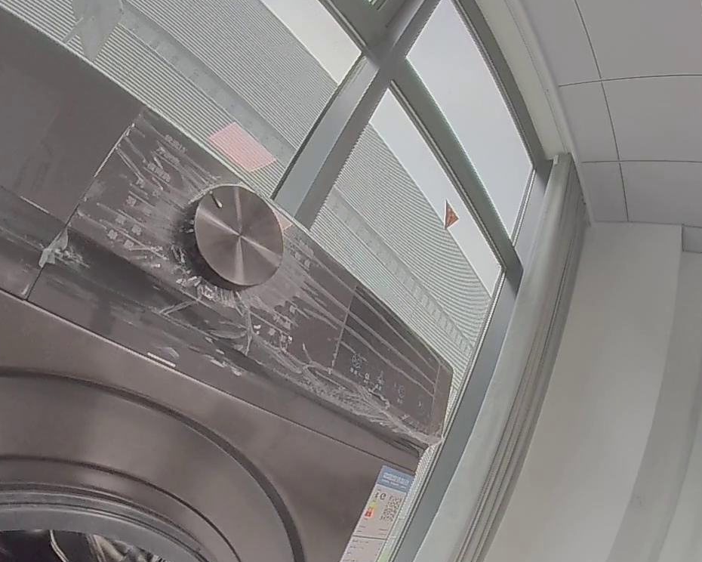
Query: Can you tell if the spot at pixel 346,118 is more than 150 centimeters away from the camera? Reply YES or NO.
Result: NO.
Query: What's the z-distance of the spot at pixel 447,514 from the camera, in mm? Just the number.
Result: 1617
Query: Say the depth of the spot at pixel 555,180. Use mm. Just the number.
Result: 2389
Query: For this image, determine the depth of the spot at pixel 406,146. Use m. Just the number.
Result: 1.553
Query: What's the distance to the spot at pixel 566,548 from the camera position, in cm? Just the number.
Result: 176.5
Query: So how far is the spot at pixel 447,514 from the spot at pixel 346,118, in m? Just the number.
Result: 1.705
